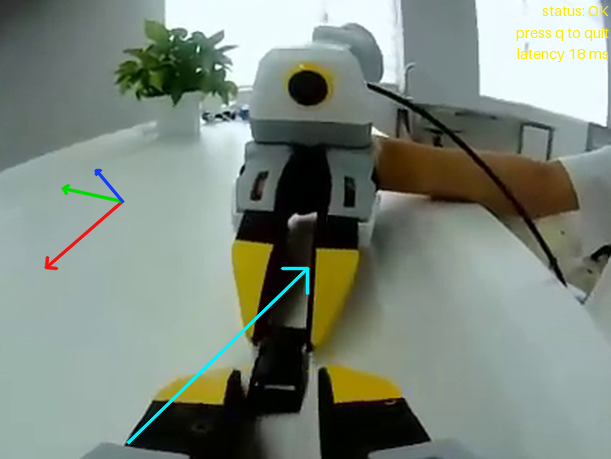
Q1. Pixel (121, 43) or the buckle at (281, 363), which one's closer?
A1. The buckle at (281, 363).

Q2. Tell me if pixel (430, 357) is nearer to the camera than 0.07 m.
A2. Nope.

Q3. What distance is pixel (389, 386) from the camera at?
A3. 0.091 m.

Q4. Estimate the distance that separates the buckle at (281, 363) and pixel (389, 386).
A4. 0.048 m.

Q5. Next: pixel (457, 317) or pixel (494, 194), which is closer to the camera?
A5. Pixel (457, 317).

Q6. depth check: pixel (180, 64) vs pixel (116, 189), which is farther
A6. Pixel (180, 64).

